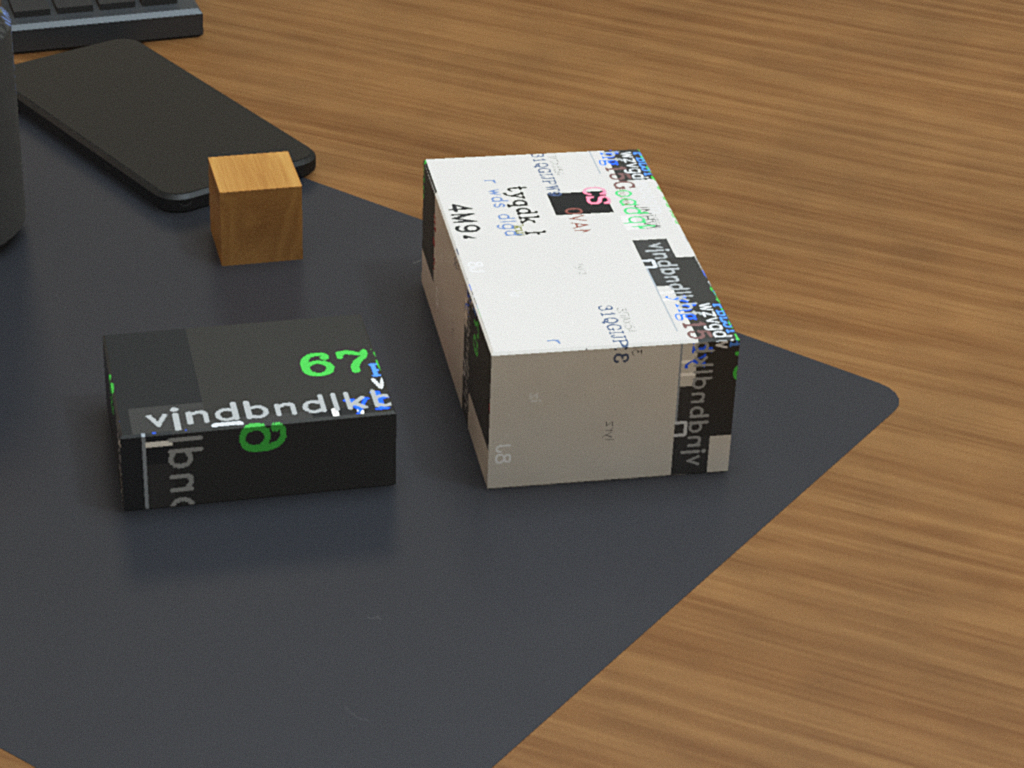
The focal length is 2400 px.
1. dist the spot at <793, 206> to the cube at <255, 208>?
21.9 centimeters
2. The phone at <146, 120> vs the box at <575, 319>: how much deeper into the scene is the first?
22.1 centimeters
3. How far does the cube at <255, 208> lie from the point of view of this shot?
89.1 centimeters
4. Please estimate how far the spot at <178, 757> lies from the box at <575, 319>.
20.1 centimeters
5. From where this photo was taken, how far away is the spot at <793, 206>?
95.9 centimeters
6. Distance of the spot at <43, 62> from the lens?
103.7 centimeters
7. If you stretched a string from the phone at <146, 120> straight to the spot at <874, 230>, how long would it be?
30.1 centimeters
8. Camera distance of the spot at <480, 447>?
78.2 centimeters
